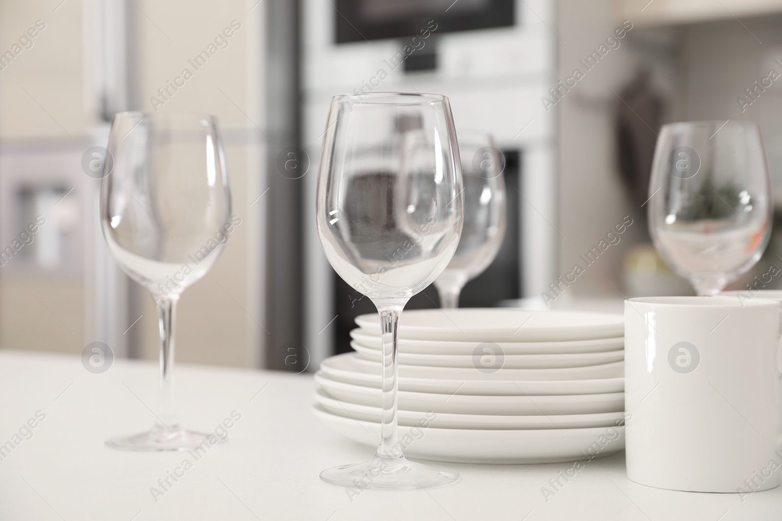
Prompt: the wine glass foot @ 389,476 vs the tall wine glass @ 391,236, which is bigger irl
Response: The tall wine glass.

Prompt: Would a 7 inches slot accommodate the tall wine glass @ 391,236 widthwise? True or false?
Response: True.

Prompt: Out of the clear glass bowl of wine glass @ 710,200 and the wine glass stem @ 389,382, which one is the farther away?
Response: The clear glass bowl of wine glass.

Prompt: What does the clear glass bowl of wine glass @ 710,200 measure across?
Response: 3.7 inches.

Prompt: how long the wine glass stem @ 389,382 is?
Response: 3.4 inches.

